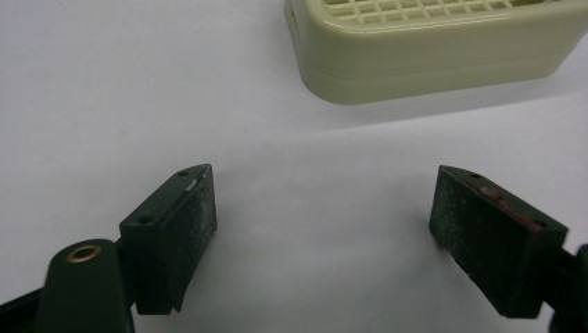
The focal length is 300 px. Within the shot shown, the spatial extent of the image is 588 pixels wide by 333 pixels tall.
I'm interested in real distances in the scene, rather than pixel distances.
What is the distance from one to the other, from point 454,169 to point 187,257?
7.4cm

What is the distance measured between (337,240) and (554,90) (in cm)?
11.9

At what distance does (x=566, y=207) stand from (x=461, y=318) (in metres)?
0.057

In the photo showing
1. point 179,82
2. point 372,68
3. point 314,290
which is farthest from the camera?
point 179,82

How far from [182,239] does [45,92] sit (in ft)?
0.386

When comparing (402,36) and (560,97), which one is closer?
(402,36)

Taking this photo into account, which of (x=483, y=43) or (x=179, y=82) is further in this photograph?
(x=179, y=82)

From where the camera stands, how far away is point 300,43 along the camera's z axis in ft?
0.415

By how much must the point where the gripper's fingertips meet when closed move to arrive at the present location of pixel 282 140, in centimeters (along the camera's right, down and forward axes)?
(-1.5, -1.7, 0.7)

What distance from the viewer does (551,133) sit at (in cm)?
11.9

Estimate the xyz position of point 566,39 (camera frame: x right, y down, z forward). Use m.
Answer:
(0.108, -0.050, 0.117)

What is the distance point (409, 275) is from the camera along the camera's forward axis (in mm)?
94

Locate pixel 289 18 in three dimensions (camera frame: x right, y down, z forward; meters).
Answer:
(-0.002, -0.073, 0.148)

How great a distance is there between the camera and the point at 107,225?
4.05 inches

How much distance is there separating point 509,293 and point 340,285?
0.145ft

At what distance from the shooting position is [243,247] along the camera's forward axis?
9.9 cm

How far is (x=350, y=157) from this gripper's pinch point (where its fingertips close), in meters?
0.015

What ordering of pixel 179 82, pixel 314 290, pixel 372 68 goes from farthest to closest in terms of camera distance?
pixel 179 82 > pixel 372 68 > pixel 314 290

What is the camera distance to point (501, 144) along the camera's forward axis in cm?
11.7

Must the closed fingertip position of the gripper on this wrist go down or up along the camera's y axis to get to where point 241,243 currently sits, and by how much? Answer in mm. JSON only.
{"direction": "down", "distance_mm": 19}

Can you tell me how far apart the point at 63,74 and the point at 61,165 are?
2.04 inches

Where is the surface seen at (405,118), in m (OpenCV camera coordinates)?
(0.047, -0.020, 0.124)

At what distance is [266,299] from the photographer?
9.1cm

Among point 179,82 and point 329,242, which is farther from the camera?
point 179,82

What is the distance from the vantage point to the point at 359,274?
0.310 ft

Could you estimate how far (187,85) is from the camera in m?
0.134

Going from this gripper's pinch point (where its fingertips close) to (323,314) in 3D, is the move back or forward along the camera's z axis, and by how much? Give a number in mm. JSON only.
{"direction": "back", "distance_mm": 23}
